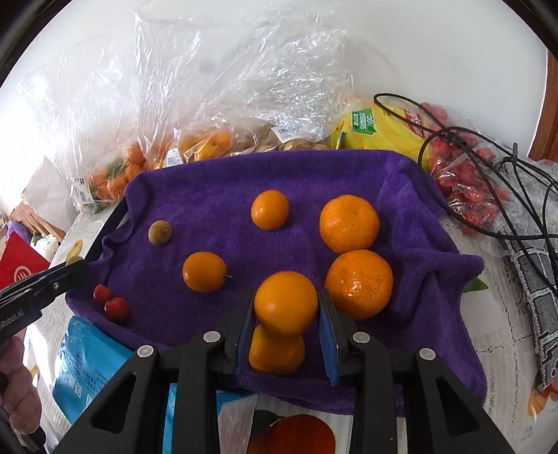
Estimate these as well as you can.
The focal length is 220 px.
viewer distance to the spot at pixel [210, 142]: 25 centimetres
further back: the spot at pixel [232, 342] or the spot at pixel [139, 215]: The spot at pixel [139, 215]
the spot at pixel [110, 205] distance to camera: 32 centimetres
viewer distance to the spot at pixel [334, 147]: 23 centimetres
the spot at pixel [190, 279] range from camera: 15 centimetres
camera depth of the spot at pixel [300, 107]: 22 centimetres
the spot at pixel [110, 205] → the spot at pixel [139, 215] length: 14 centimetres
